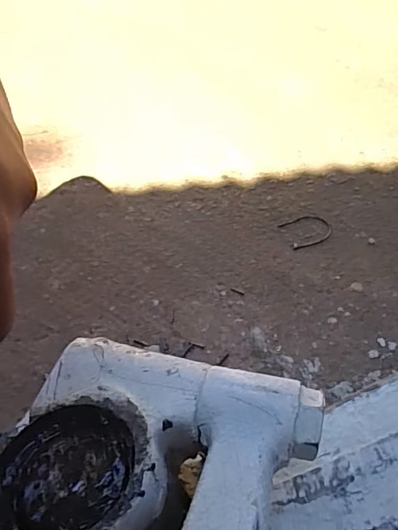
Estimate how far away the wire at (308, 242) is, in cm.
85.1
